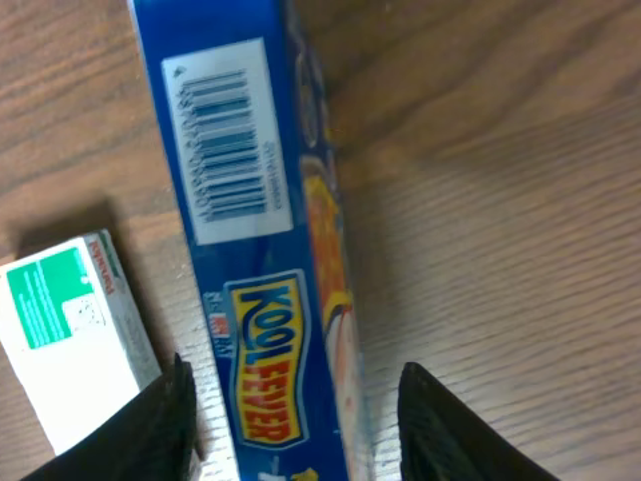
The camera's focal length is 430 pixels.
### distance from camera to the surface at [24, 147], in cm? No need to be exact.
18 cm.

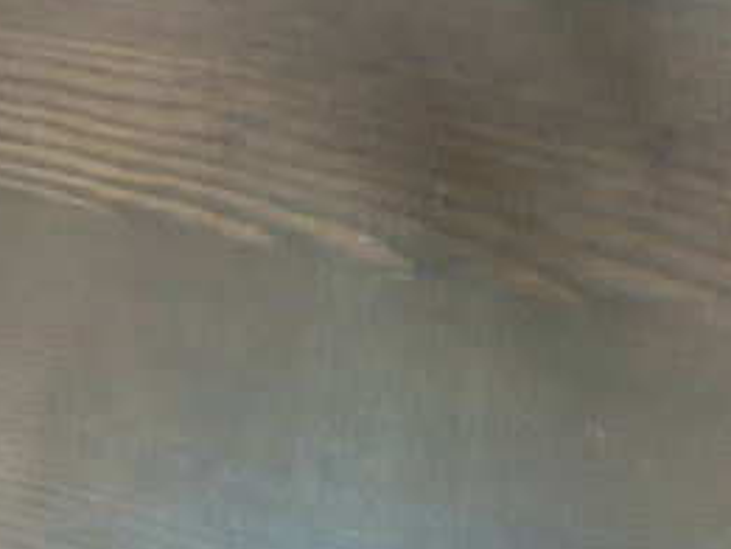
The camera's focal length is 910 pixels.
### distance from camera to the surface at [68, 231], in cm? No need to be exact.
41 cm.

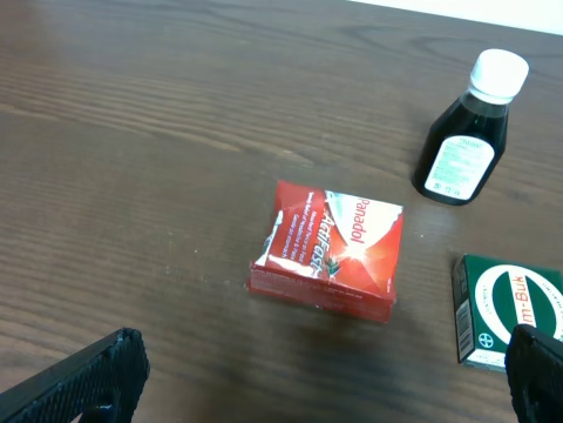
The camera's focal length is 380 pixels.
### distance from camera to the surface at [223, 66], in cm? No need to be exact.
41 cm.

